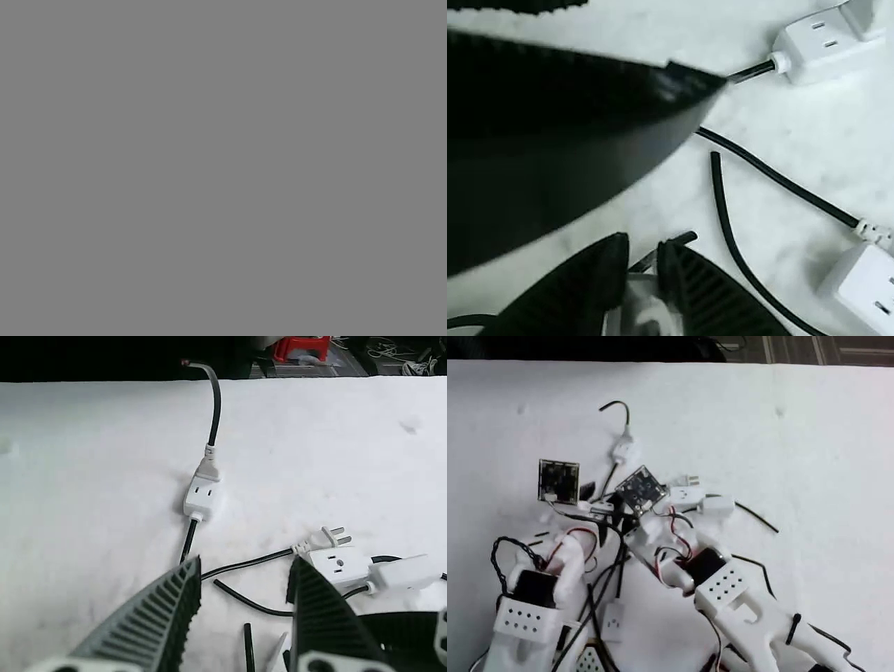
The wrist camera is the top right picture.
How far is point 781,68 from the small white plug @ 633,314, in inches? roughly 6.2 inches
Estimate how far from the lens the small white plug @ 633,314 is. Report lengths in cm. Close to 11.8 centimetres.
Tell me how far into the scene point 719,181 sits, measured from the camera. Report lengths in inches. It's roughly 8.5 inches from the lens.
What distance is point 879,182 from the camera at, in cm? Point 879,182 sits about 22.6 centimetres away.
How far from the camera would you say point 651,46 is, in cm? Around 24.8 centimetres.
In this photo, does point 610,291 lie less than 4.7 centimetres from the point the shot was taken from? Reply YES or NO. NO.
